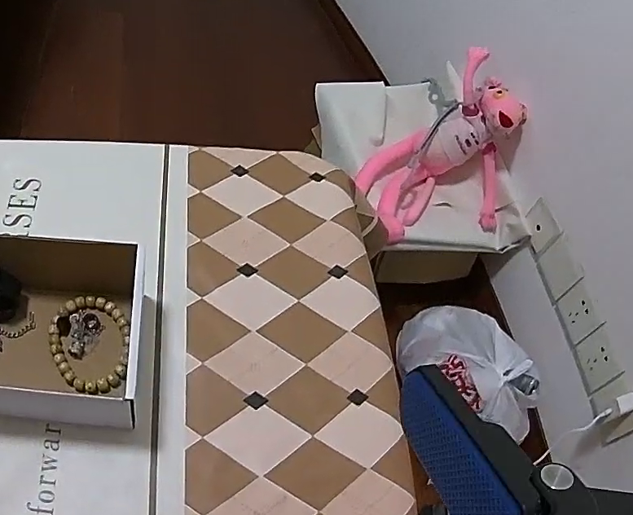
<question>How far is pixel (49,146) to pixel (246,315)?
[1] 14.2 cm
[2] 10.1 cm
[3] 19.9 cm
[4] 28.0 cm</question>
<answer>4</answer>
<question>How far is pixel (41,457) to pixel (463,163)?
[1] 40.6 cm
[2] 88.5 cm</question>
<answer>2</answer>
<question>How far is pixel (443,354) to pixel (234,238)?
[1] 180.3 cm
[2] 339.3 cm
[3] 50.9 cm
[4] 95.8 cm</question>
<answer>3</answer>
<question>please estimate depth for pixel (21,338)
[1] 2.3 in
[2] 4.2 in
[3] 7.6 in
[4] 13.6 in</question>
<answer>4</answer>
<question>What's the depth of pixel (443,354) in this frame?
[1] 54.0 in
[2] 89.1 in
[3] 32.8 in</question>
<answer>3</answer>
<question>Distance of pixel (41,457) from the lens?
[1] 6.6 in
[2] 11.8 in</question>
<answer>2</answer>
